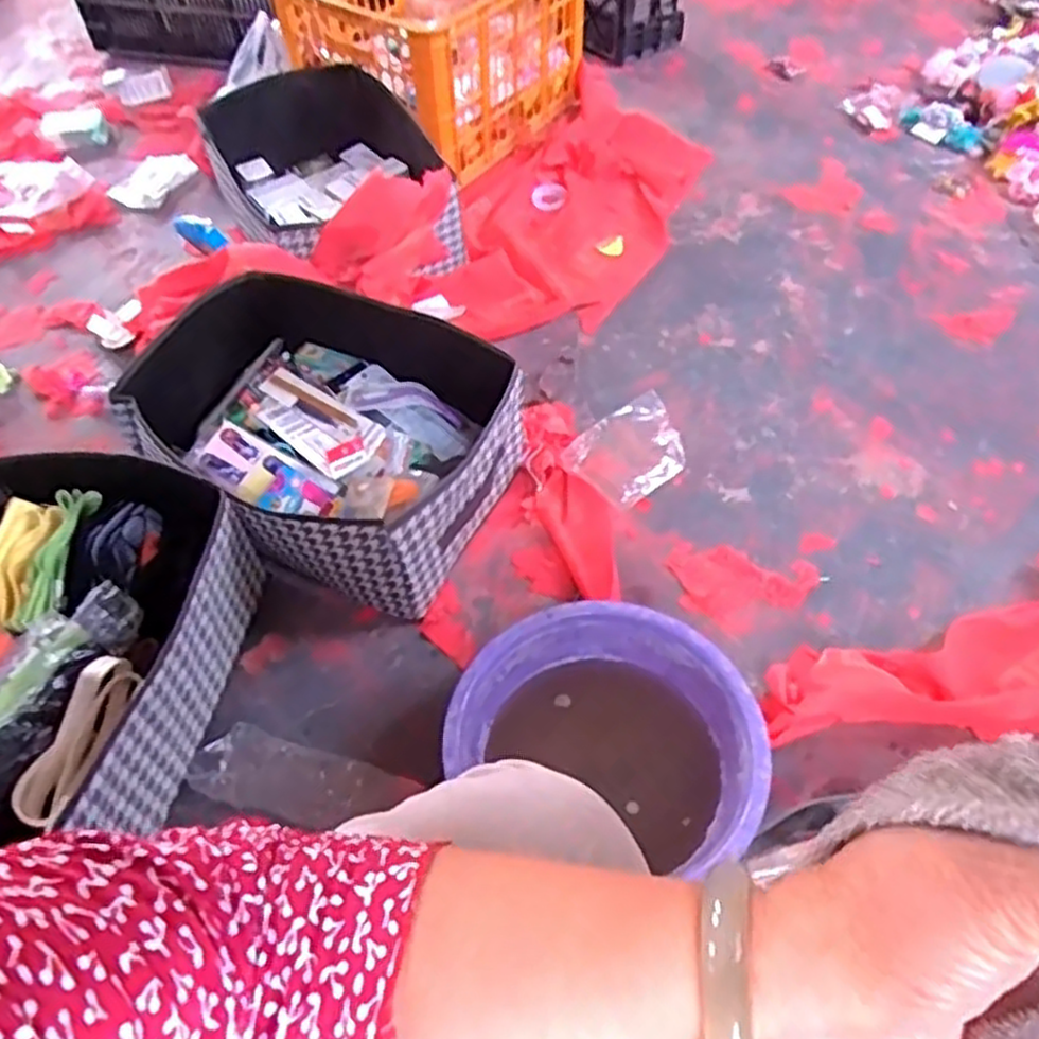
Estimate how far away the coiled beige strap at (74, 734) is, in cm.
79.4
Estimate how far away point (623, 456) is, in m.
1.08
